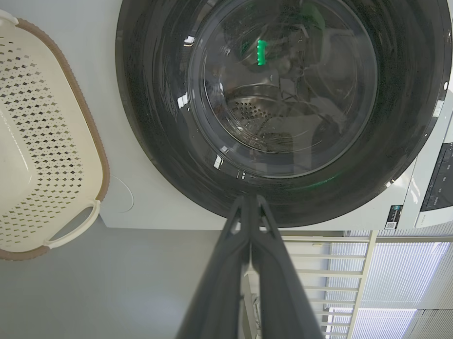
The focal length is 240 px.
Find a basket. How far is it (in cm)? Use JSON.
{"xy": [13, 132], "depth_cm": 36.9}
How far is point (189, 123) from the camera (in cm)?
37.3
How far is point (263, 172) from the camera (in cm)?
40.9
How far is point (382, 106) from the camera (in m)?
0.332
